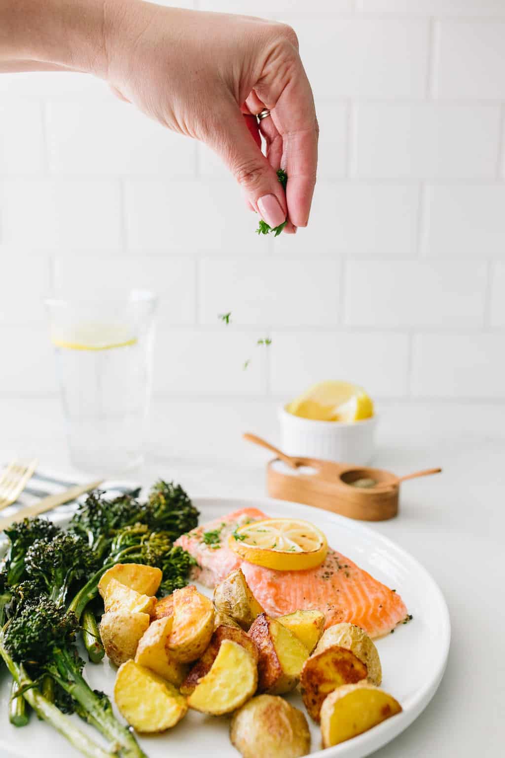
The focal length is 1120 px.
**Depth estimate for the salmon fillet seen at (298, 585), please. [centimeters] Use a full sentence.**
The range from the camera to the salmon fillet seen at (298, 585) is 67 cm.

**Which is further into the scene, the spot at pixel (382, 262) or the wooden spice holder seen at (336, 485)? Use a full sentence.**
From the camera's viewpoint, the farther of the spot at pixel (382, 262) and the wooden spice holder seen at (336, 485) is the spot at pixel (382, 262).

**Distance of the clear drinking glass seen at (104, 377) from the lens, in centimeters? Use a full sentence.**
The camera sees the clear drinking glass seen at (104, 377) at a depth of 85 cm.

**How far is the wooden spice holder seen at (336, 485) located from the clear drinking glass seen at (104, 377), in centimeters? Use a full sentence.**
The distance separating the wooden spice holder seen at (336, 485) and the clear drinking glass seen at (104, 377) is roughly 19 cm.

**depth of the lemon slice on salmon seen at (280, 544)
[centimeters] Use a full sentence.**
From where the picture was taken, the lemon slice on salmon seen at (280, 544) is about 69 cm away.

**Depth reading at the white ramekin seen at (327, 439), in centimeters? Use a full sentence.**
From the viewpoint of this photo, the white ramekin seen at (327, 439) is 85 cm away.

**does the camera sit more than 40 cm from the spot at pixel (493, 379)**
yes

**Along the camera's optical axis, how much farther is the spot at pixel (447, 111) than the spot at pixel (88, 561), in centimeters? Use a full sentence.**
The depth offset of the spot at pixel (447, 111) relative to the spot at pixel (88, 561) is 25 cm.

